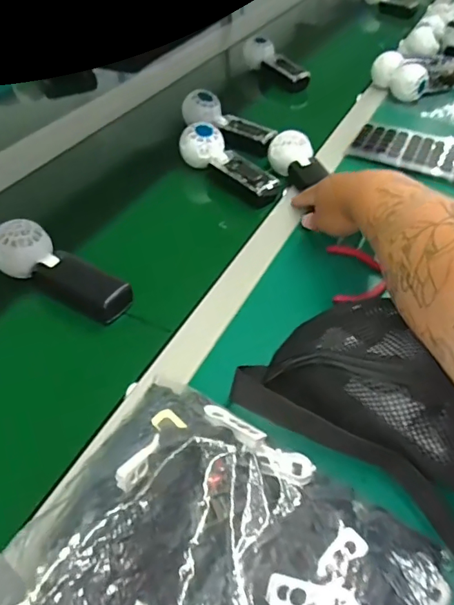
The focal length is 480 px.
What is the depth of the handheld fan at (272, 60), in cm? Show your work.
Edge pixels: (245, 41), (304, 88)
True size ≈ 15.5 cm
Size in the image = √((304 - 245)² + (88 - 41)²) = 75 px
Depth = focal length × true size / size in the image = 480 × 15.5 / 75 = 99.2 cm
